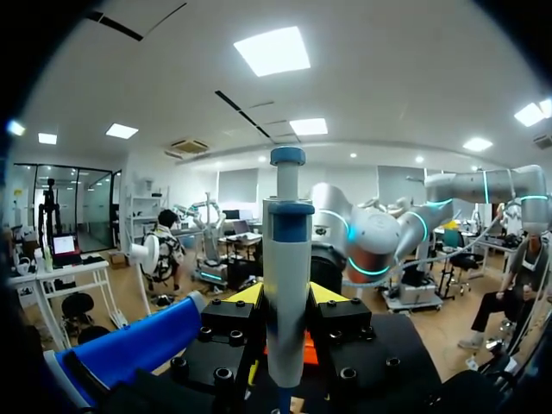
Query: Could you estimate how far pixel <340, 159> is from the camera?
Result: 4.5 m
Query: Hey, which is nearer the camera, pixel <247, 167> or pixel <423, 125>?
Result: pixel <423, 125>
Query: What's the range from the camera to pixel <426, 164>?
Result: 3.8 m
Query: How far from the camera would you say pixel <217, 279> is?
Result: 2.4 m
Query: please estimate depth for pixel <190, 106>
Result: 2.0 m
